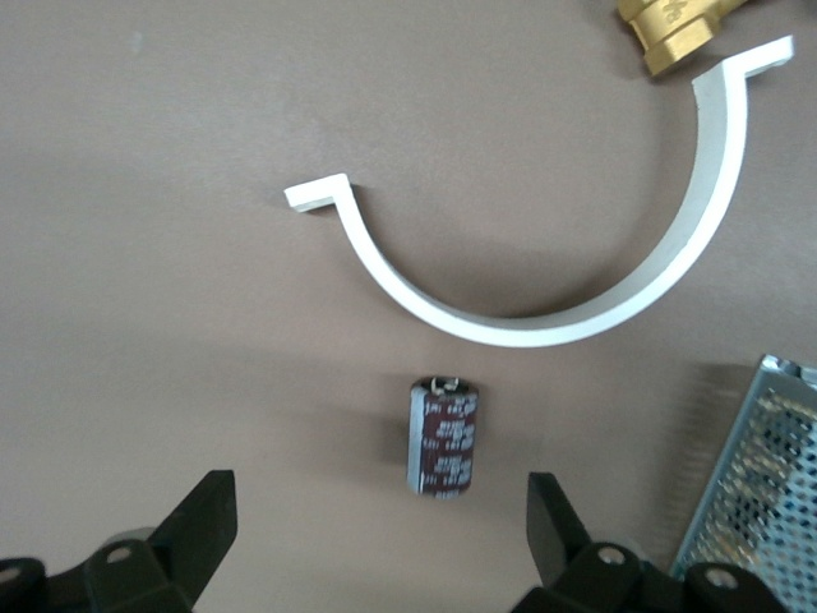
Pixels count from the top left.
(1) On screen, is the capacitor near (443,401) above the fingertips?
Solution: Yes.
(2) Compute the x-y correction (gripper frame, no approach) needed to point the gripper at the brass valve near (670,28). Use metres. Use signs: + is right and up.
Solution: (0.107, 0.166)
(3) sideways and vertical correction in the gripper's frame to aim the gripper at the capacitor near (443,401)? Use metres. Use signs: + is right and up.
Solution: (0.023, 0.021)
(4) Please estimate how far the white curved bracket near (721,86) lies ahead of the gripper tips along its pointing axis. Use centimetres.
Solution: 3.4
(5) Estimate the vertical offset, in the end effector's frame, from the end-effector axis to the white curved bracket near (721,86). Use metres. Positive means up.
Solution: 0.145
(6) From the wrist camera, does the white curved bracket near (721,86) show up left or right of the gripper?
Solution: right
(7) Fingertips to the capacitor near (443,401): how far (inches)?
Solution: 2.2
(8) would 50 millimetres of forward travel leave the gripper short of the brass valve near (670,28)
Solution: No.
